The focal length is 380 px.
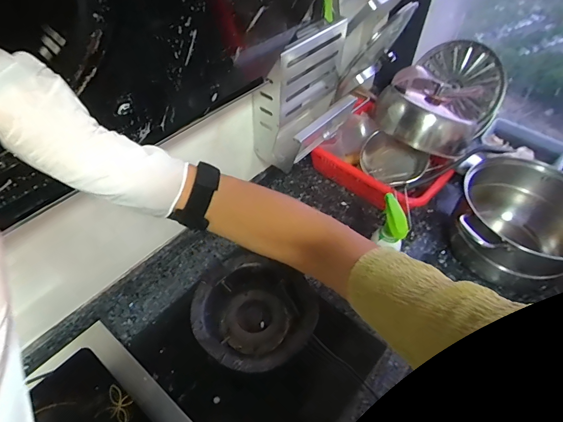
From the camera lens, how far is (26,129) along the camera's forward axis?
30.6 centimetres

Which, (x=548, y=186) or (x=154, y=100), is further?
(x=548, y=186)

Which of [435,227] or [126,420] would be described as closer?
[126,420]

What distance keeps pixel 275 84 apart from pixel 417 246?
54.4 centimetres

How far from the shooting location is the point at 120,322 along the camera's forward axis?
0.803 metres

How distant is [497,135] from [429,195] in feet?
1.420

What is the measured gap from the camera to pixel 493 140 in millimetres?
1142

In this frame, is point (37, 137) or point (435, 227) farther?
point (435, 227)

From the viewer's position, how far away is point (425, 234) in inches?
39.21

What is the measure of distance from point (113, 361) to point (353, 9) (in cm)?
100.8

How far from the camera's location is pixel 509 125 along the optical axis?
1.129 metres

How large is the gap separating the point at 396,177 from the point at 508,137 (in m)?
0.432

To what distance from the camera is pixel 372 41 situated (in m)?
0.892

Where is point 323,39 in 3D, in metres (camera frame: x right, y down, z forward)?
(0.094, -0.384, 0.844)

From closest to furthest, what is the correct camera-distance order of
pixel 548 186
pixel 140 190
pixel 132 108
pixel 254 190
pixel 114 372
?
pixel 140 190, pixel 254 190, pixel 132 108, pixel 114 372, pixel 548 186

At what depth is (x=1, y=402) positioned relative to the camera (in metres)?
0.231

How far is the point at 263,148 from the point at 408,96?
0.425 metres

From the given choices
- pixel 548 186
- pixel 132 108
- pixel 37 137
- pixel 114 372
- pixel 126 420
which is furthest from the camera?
pixel 548 186

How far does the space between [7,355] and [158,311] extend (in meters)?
0.603

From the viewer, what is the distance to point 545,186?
97.3 centimetres

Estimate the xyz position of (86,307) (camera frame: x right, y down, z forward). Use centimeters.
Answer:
(-40.1, 19.8, 78.1)

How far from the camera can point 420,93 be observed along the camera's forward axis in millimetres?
983

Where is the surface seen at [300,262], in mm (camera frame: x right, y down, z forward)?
(20, 54, 396)
